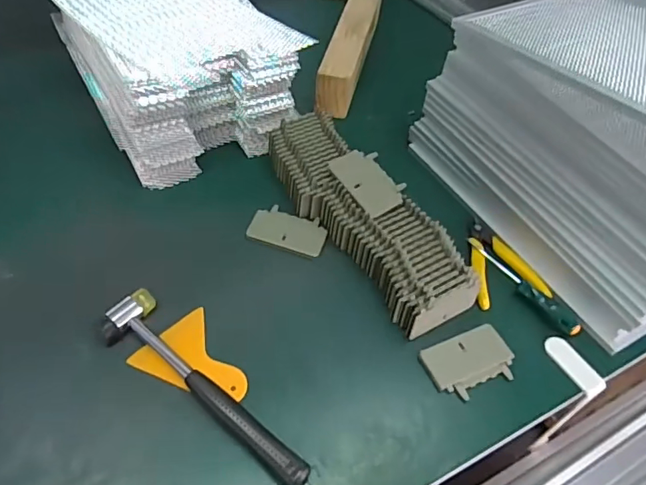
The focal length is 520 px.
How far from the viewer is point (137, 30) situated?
1.918ft

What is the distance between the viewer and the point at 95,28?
1.859 ft

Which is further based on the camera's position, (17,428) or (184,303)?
(184,303)

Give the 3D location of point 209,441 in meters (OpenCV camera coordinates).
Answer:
(-0.098, 0.171, 0.443)

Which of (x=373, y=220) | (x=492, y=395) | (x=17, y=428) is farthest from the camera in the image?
(x=373, y=220)

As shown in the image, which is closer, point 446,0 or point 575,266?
point 575,266

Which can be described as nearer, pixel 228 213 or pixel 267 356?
pixel 267 356

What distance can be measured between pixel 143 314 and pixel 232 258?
0.378 feet

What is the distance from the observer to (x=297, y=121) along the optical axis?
2.112ft

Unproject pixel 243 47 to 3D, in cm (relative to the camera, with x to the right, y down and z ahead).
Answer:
(-9.2, -22.4, 59.2)

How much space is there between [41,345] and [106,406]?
0.090m

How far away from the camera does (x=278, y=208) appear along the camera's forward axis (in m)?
0.613

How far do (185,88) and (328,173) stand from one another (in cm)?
18.3

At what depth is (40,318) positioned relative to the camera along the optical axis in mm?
488

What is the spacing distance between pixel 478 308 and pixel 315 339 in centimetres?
17.5

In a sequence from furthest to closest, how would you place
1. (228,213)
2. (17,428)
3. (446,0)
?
1. (446,0)
2. (228,213)
3. (17,428)

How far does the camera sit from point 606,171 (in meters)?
0.495

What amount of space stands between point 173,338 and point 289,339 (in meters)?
0.112

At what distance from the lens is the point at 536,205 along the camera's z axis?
22.41 inches

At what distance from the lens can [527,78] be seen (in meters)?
0.534

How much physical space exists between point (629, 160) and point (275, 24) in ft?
1.343

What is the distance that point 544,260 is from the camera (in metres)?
0.584

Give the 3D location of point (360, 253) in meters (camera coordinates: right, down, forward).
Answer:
(0.039, 0.012, 0.554)
